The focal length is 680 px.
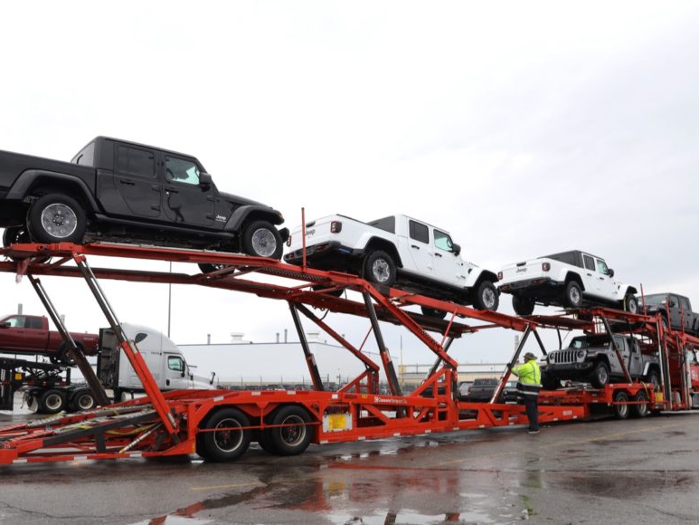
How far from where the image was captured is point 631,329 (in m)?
17.8

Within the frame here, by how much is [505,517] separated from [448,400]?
260 inches

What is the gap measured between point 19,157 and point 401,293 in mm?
6385

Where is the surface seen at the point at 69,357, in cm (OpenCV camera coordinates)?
(-850, 287, 2067)

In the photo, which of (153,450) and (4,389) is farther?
(4,389)

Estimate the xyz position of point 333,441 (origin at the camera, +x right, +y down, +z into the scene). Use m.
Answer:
(-0.24, 2.65, 10.09)

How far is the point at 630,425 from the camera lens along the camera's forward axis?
14.7 meters

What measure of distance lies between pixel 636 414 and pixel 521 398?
3.66 metres

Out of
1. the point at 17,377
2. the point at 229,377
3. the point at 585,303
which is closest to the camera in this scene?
the point at 585,303

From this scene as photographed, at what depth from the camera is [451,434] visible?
1343 cm

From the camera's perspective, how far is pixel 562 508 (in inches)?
227

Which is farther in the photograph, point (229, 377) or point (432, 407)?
point (229, 377)

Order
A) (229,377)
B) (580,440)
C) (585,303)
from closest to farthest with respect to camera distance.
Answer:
(580,440) → (585,303) → (229,377)

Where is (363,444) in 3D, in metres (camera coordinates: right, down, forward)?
(0.25, 3.15, 11.78)

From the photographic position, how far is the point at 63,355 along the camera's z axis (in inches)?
825

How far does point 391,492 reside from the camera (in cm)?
659

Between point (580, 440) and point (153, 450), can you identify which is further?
point (580, 440)

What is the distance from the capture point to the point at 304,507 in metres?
5.88

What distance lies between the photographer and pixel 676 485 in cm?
678

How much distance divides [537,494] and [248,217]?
5.93 meters

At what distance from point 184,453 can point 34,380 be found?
14206 mm

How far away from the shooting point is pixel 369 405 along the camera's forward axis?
1073 centimetres

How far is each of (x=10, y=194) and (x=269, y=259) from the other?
3385mm
